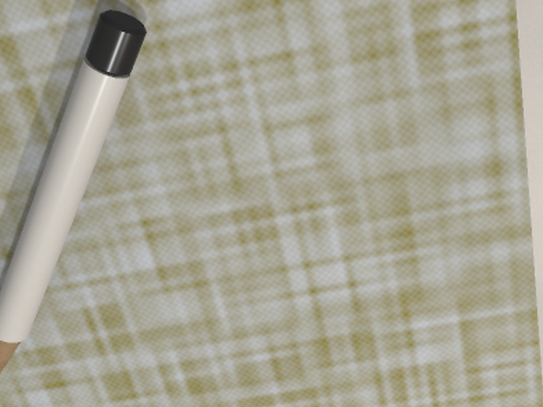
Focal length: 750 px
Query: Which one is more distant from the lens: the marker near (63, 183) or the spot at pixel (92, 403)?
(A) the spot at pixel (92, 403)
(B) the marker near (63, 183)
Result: A
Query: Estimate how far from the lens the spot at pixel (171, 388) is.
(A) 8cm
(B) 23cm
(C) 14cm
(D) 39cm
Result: B
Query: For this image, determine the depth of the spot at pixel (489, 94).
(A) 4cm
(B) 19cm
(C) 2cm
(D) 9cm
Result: B
